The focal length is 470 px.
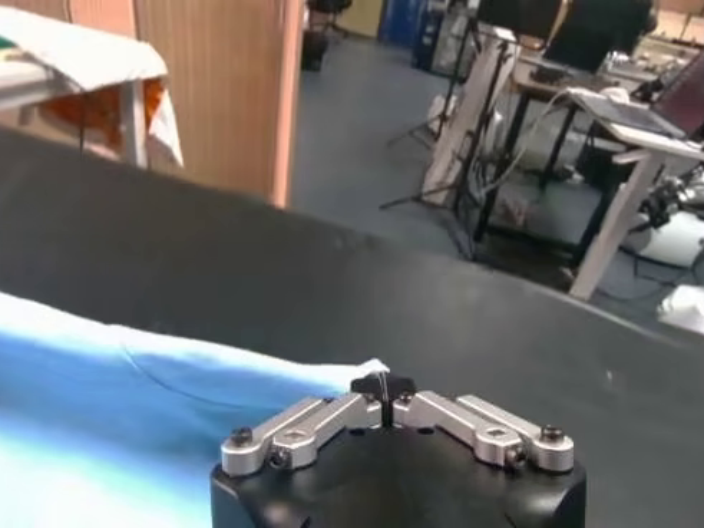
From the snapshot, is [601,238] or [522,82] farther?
[522,82]

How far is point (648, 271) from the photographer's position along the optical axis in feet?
7.842

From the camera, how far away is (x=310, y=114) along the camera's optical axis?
11.857 feet

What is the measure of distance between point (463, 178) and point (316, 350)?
1.973m

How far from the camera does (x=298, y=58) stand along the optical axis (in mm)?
1407

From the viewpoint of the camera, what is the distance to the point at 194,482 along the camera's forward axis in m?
0.262

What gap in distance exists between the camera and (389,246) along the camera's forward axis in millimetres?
519

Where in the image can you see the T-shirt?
(69, 402)

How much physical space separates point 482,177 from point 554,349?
6.520 feet

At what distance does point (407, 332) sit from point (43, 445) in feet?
0.871

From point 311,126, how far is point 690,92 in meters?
2.419

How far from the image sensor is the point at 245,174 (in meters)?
2.019

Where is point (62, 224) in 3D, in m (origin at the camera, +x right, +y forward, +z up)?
(-0.276, 0.450, 0.037)

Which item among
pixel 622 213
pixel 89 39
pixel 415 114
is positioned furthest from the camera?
pixel 415 114

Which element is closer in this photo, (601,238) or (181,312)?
(181,312)

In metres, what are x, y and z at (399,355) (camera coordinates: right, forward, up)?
(0.038, 0.380, -0.074)

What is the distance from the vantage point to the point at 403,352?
0.383 metres

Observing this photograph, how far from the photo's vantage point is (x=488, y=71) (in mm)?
2125
